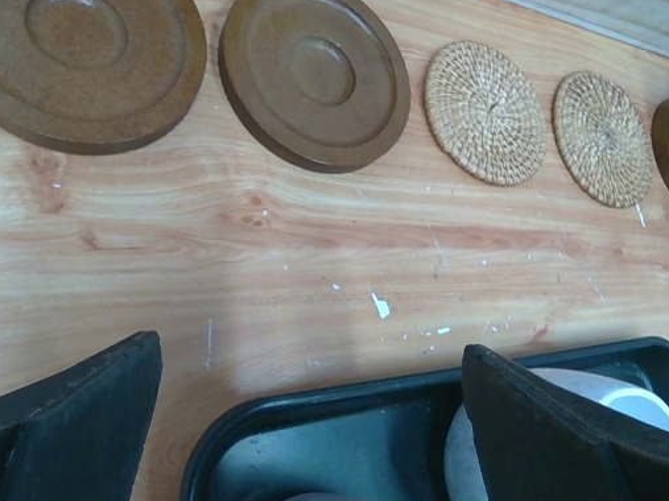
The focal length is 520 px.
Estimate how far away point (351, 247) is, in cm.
26.9
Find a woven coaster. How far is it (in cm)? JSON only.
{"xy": [480, 100], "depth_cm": 32.4}
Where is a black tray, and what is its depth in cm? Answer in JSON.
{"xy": [366, 441], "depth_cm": 25.0}
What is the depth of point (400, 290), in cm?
27.8
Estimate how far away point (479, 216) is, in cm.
31.4
